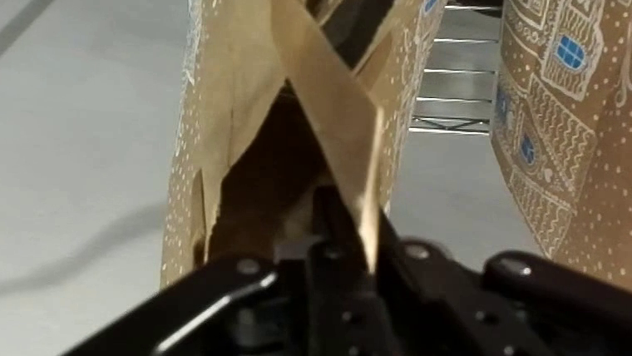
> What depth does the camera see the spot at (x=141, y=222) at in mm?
640
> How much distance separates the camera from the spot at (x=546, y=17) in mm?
444
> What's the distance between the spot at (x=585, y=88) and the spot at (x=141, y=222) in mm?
437
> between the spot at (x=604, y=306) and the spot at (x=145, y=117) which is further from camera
spot at (x=145, y=117)
